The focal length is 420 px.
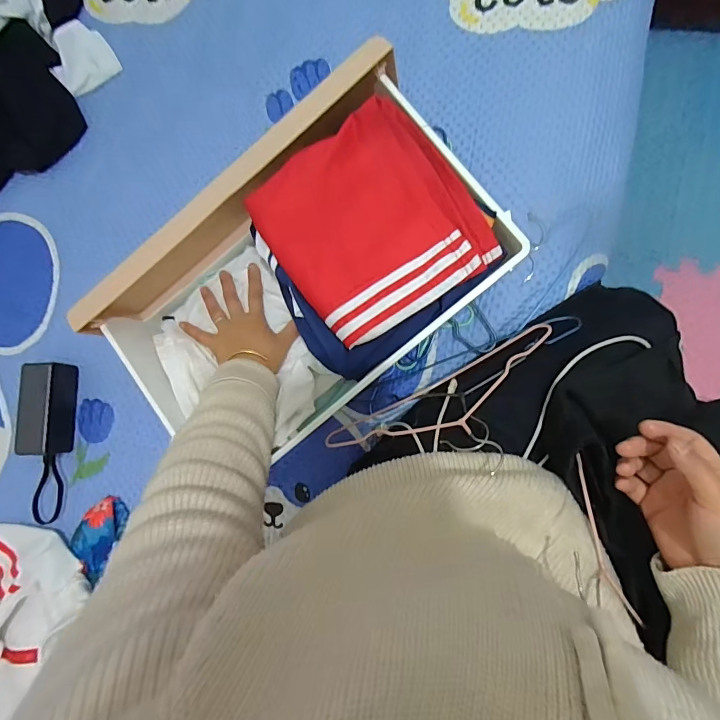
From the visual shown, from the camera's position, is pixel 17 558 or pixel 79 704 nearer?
pixel 79 704

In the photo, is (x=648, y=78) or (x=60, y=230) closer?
(x=60, y=230)

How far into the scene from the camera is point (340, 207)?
459mm

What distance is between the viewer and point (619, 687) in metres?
0.17

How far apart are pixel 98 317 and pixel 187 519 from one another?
31.7cm

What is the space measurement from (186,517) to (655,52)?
1.28 m

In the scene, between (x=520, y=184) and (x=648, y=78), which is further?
(x=648, y=78)

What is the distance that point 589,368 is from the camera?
1.423 feet

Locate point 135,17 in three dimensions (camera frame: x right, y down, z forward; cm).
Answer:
(-34.3, -52.5, 64.4)

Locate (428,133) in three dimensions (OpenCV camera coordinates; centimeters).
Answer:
(7.3, -24.1, 44.7)

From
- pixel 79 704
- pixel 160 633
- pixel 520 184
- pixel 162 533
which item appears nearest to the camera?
pixel 79 704

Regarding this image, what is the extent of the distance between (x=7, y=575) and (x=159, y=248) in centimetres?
48.6

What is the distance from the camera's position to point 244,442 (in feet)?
1.35

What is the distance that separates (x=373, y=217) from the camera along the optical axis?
1.496 feet

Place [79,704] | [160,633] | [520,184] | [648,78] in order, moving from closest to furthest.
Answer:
[79,704] → [160,633] → [520,184] → [648,78]

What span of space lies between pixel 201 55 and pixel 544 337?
632mm

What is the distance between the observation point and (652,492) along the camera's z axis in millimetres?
369

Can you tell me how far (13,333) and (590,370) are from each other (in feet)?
2.59

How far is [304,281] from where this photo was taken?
1.472 feet

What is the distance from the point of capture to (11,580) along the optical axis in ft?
1.83

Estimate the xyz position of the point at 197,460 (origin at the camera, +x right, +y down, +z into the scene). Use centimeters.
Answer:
(-14.3, 8.8, 36.8)

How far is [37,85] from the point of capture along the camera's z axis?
2.045 feet

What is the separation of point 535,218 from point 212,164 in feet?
1.53
